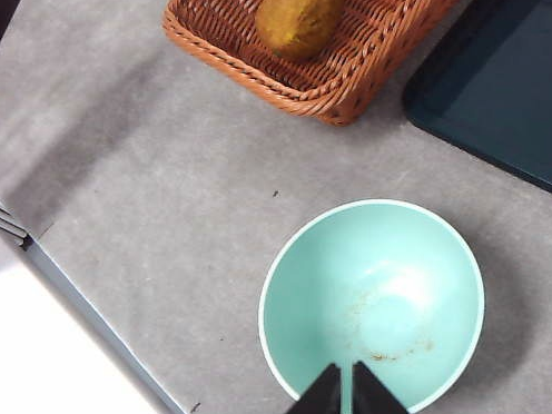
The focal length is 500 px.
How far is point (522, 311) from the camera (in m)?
0.29
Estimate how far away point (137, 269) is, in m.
0.38
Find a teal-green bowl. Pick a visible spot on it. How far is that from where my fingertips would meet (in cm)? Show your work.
Where the fingertips would meet: pixel (347, 379), depth ≈ 12.3 cm
Teal-green bowl: pixel (375, 285), depth ≈ 31.9 cm
Ahead = object depth − fingertip depth = 31.9 − 12.3 = 19.6 cm
Right of the fingertips ≈ 1.9 cm
Down from the fingertips ≈ -1.3 cm
Total distance = √(ahead² + right² + down²) = √(19.6² + 1.9² + (-1.3)²) = 19.7 cm
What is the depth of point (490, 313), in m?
0.29
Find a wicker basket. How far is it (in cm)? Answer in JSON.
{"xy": [331, 88], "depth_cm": 31.3}
